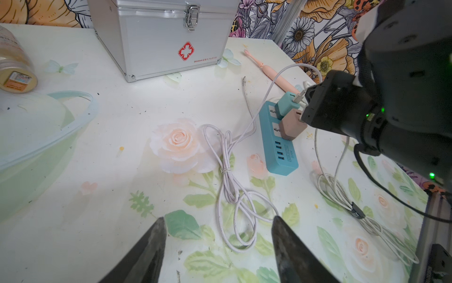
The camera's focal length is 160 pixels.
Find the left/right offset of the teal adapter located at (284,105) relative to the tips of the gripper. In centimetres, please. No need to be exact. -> Right by 14 cm.
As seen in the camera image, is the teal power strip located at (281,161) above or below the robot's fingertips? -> Above.
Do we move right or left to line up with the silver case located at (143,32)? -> Left.
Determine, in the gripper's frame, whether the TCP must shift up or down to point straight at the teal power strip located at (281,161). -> Down.
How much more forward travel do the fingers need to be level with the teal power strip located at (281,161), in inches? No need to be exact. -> 7 in.
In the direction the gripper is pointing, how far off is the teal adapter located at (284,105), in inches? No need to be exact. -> 11 in.
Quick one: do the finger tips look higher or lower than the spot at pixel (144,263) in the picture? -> Higher.
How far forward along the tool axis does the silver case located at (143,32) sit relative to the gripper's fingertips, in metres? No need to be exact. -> 0.24 m.
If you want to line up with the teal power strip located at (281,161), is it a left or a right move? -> Right.
